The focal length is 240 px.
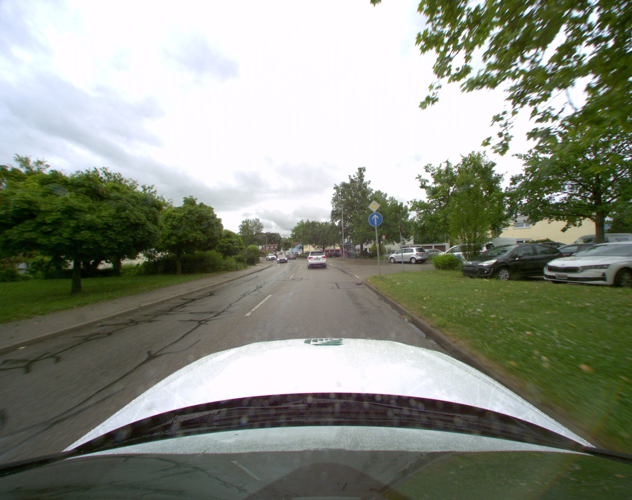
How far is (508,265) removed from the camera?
933 centimetres

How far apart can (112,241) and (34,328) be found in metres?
4.51

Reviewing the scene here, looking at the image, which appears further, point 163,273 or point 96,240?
point 163,273

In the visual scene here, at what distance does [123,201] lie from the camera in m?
9.21

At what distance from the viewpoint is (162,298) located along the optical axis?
853cm

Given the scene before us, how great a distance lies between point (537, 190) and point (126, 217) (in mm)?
24700

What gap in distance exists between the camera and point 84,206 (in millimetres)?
8338

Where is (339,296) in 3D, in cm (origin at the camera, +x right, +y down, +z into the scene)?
(64, 157, 777)

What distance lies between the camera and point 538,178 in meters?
16.2

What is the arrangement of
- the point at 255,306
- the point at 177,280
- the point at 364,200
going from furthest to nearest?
the point at 364,200, the point at 177,280, the point at 255,306

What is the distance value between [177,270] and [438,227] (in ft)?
75.7

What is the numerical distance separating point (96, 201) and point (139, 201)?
142 centimetres

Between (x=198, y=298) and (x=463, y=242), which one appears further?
(x=463, y=242)

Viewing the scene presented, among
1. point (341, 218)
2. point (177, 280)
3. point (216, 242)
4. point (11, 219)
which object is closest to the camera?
point (11, 219)

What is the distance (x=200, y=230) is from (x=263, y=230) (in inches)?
2296

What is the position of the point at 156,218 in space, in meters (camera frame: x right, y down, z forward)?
(-7.45, -1.34, 10.76)

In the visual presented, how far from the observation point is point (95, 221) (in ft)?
27.7

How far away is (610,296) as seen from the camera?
463 cm

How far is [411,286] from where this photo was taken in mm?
7524

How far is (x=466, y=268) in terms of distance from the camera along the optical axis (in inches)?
400

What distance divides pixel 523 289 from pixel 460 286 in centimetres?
147

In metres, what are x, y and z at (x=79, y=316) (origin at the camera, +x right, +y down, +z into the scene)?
(-6.47, 1.79, 6.35)

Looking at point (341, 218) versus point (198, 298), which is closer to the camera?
point (198, 298)
